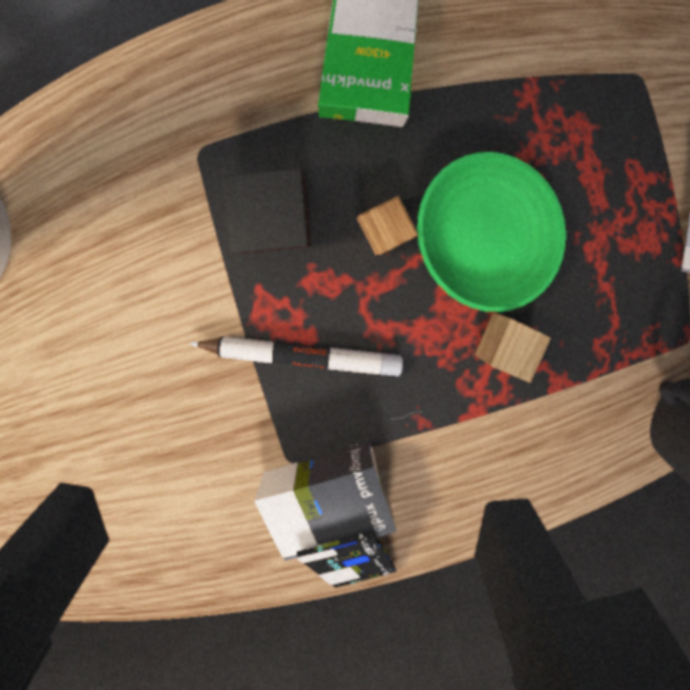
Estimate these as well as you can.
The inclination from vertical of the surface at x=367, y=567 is 58°.
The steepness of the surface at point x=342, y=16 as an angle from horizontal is 0°.
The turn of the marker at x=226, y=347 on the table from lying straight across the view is 6°.
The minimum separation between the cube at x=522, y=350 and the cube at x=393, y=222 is 8.1cm.
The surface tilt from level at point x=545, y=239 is 45°.
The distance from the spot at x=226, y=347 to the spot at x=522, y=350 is 20.0cm.
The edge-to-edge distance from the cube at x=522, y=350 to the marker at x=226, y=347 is 5.6cm.
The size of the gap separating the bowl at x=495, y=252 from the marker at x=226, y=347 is 5.5cm.
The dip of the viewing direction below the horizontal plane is 78°.
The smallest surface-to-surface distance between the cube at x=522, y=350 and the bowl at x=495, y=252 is 0.4cm.
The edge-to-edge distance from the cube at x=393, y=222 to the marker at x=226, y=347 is 6.7cm.
